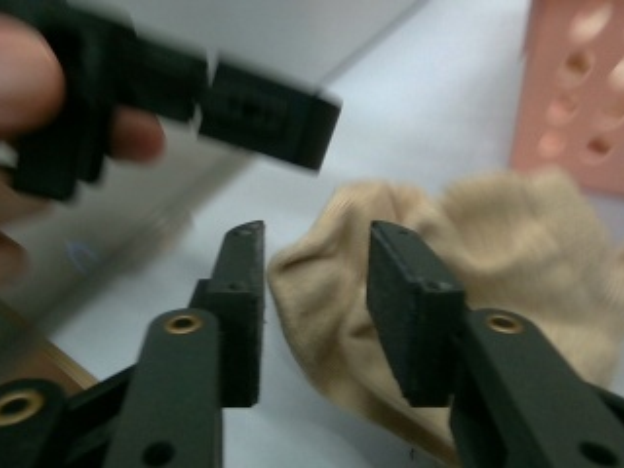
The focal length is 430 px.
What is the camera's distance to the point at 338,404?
107 mm

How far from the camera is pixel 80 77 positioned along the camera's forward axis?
8.6 cm

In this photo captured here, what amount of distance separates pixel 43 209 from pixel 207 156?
0.112m

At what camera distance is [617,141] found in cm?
15.9

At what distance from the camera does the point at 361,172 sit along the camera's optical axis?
8.26 inches

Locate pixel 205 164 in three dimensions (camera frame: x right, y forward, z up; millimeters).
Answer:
(-58, 227, 38)

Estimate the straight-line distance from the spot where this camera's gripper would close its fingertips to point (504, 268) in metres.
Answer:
0.049

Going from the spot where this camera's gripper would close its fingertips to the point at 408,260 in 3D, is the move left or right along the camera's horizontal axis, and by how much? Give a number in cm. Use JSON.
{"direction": "right", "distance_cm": 1.7}

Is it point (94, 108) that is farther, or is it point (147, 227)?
point (147, 227)

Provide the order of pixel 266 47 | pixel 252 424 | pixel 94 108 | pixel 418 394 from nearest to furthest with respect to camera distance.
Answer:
pixel 418 394 < pixel 94 108 < pixel 252 424 < pixel 266 47

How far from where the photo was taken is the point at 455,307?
7.3 cm

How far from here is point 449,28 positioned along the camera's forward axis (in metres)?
0.311

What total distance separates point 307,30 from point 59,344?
205 millimetres

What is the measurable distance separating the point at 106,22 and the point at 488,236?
0.355 feet

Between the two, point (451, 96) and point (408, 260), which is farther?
point (451, 96)

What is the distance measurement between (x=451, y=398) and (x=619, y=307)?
0.069 meters

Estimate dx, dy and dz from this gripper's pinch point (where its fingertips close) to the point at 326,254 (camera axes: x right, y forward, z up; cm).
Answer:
(0.3, 1.2, 0.0)

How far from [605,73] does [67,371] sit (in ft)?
0.704

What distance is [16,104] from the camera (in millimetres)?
76

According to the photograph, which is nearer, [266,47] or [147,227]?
[147,227]

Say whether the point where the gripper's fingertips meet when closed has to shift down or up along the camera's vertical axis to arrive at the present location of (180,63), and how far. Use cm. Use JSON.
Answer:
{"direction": "up", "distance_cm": 4.5}

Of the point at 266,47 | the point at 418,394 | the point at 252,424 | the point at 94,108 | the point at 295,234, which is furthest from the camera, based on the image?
the point at 266,47

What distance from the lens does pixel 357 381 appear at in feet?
0.342

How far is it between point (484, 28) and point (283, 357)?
277 millimetres

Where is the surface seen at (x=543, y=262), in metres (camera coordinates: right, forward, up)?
(0.059, 0.113, -0.007)

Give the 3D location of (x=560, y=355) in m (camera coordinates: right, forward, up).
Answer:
(0.036, 0.063, -0.018)

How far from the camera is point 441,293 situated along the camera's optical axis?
0.072 metres
